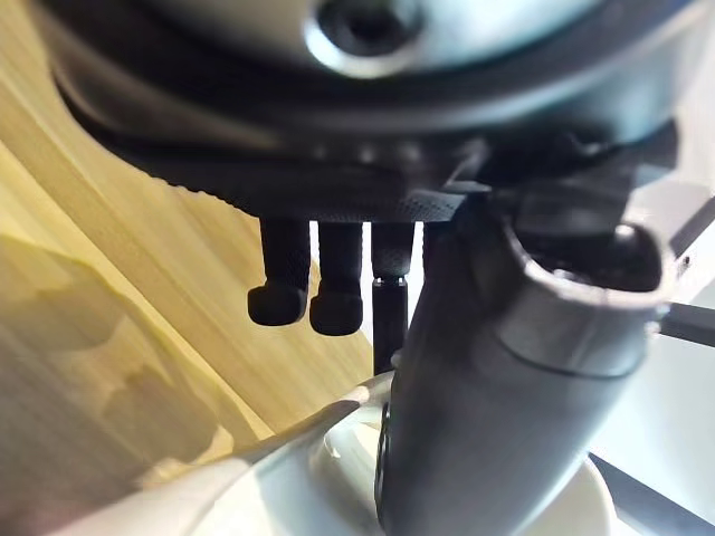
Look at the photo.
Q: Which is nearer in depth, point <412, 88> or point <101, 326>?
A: Point <412, 88>
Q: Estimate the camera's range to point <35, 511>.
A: 0.080m
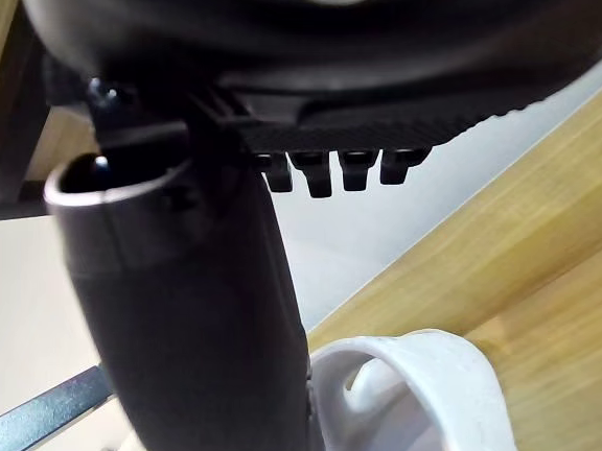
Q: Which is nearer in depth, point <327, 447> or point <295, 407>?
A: Point <295, 407>
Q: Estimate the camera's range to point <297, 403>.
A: 0.074m
